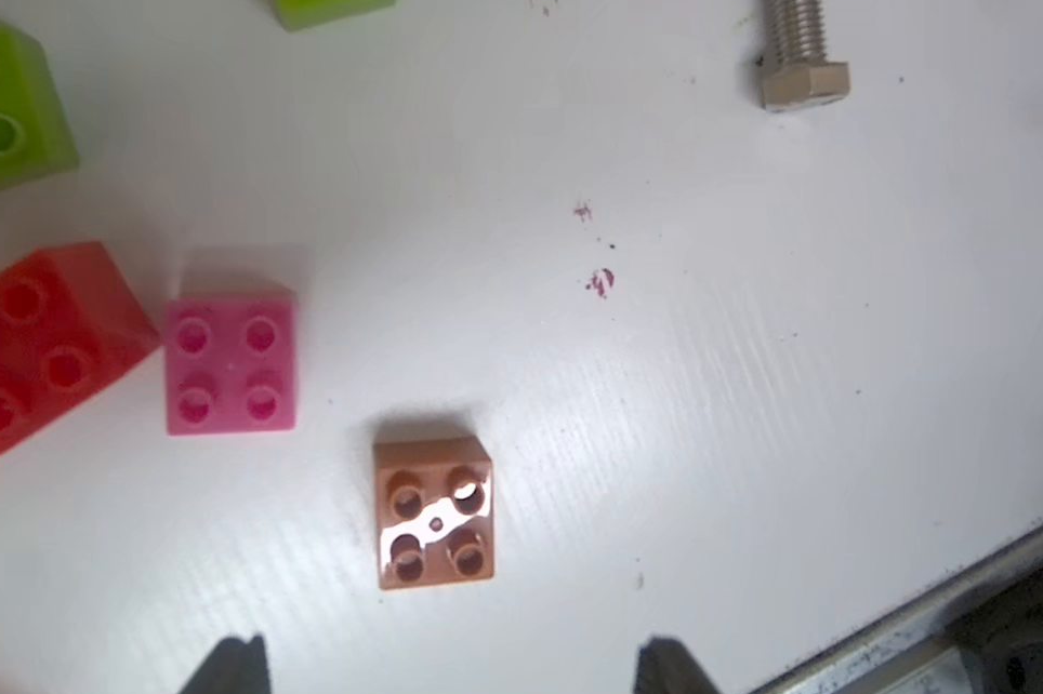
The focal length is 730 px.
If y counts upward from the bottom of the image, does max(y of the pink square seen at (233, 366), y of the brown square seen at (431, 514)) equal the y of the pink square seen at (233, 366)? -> yes
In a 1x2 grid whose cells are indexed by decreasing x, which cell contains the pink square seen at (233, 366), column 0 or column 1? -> column 1
